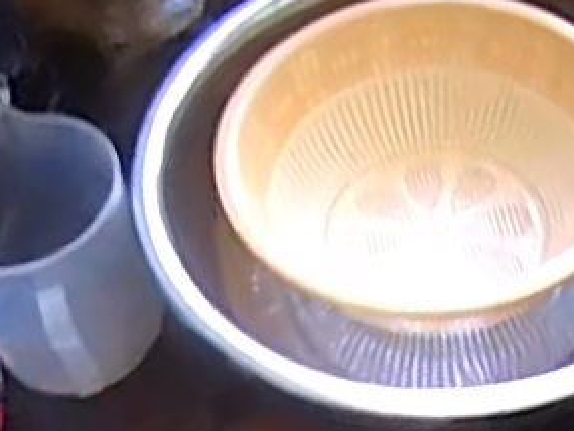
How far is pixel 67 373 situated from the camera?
65.9 cm

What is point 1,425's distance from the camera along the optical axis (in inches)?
28.29

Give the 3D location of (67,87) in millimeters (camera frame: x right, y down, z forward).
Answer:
(-155, -92, 852)

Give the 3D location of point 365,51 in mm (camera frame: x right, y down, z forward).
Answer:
(53, -111, 783)

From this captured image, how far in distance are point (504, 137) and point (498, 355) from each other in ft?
0.477

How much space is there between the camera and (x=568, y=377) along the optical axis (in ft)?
1.957

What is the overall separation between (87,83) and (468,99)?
27.1cm

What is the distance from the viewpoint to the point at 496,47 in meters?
0.757

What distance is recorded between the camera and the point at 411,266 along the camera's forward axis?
742 mm

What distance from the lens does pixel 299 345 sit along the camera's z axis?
0.726 metres

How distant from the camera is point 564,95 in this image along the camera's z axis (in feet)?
2.399

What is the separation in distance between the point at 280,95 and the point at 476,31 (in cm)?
13.7

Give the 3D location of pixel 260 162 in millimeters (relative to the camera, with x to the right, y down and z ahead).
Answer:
(-16, -34, 745)

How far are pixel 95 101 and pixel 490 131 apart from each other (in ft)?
0.932

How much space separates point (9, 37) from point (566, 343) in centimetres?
41.6

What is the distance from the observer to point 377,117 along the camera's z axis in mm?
812

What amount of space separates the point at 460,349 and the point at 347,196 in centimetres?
13.1

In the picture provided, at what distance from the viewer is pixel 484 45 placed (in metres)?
0.762
